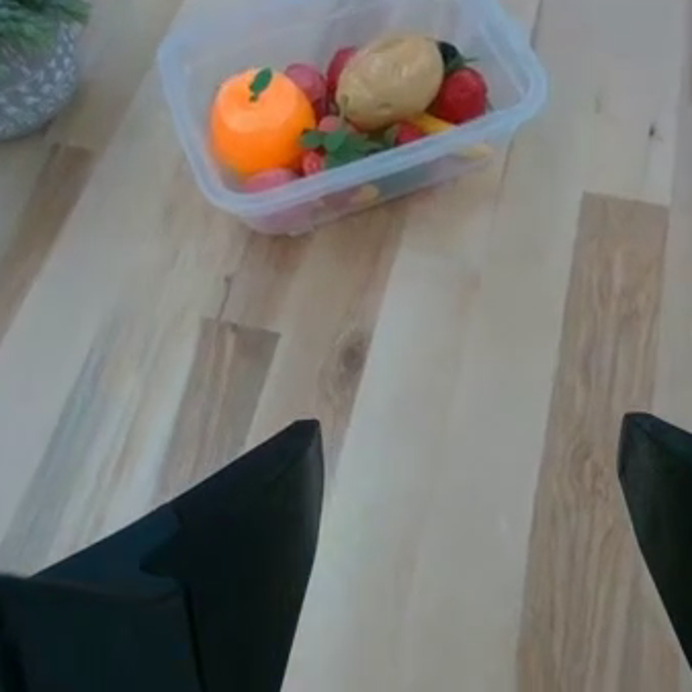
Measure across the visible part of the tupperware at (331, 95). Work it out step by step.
Physical size ≈ 17.5 cm
Edges: (185, 149), (520, 26)
Size in the image = √((520 - 185)² + (149 - 26)²) = 357 px
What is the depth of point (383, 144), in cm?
32.9
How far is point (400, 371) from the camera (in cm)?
31.4
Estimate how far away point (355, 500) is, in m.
0.289
